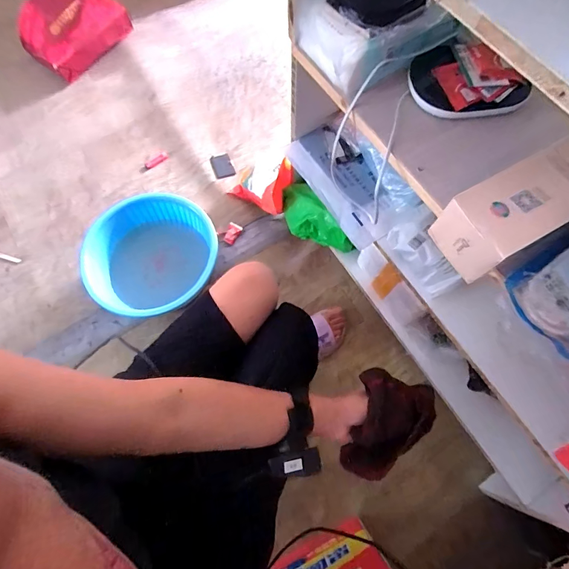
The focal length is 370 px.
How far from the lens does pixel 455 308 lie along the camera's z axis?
60.8cm

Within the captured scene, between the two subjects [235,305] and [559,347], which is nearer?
[559,347]

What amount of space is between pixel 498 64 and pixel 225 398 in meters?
0.555

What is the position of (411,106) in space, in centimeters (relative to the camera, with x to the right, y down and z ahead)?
(17.6, -24.8, 50.2)

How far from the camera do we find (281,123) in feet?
4.202

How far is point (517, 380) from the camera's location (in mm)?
574

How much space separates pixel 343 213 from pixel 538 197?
14.14 inches

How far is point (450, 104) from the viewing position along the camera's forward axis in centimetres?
47.8

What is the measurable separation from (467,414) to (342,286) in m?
0.451

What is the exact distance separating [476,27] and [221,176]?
3.294ft

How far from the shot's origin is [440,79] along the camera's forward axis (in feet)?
1.563

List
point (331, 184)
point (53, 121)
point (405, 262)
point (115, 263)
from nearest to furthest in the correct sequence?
point (405, 262)
point (331, 184)
point (115, 263)
point (53, 121)

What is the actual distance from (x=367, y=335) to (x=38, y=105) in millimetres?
1345

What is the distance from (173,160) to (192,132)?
12.7cm

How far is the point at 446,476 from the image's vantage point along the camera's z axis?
929 millimetres

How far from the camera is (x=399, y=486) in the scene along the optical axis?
35.33 inches

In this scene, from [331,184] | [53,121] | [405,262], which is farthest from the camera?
[53,121]

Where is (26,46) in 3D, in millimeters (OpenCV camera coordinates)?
(-864, -797, 1216)

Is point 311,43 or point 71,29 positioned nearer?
point 311,43

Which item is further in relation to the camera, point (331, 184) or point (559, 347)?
point (331, 184)

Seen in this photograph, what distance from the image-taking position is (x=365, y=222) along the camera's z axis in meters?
0.687

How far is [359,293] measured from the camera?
1.069 meters

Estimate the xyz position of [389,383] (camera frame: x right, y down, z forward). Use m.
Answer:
(0.148, 0.139, 0.520)
